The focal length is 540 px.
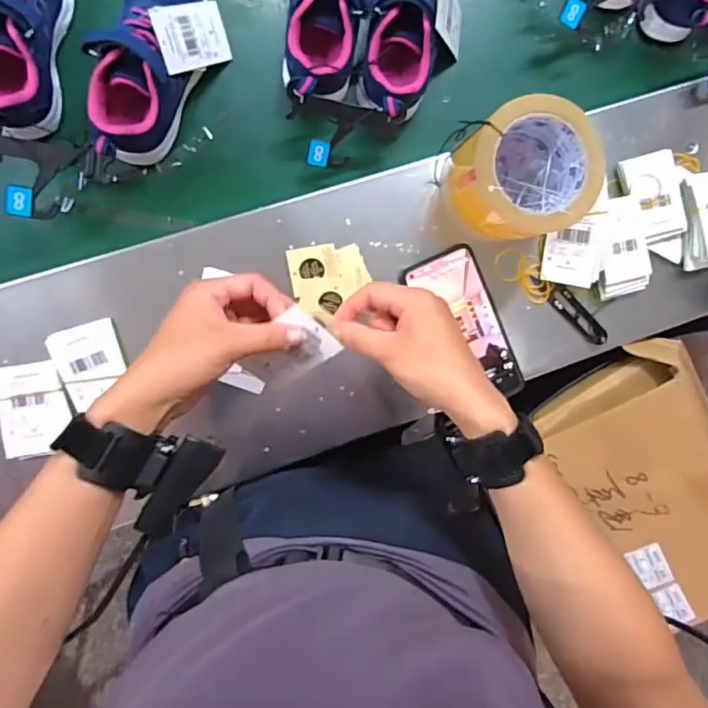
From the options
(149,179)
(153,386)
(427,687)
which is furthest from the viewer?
(149,179)

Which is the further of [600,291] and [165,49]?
[600,291]

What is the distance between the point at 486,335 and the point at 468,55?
0.930 feet

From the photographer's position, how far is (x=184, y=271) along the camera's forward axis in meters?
0.500

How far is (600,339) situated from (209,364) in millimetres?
393

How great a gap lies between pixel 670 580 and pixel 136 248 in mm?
634

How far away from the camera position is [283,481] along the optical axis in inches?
19.79

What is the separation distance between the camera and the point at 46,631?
1.096ft

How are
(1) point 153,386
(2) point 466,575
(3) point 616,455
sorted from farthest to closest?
(3) point 616,455
(2) point 466,575
(1) point 153,386

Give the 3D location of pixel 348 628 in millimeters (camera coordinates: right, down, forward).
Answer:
(-1, 140, 298)

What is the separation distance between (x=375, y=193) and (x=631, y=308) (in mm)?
291

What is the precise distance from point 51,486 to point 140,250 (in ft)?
0.748

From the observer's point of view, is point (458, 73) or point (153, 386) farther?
point (458, 73)

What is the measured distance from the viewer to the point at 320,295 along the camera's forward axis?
50.3 cm

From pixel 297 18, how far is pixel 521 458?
394 mm

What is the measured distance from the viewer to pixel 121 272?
488 mm

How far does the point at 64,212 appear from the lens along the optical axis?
50.5cm

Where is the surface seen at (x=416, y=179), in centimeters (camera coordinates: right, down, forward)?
(6.1, -16.8, 49.6)

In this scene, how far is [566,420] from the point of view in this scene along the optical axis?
55.6cm

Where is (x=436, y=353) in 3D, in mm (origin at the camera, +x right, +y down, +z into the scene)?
(56, -2, 359)

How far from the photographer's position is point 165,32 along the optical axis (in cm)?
43.0

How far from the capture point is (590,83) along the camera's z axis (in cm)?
52.1

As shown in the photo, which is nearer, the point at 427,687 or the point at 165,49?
the point at 427,687
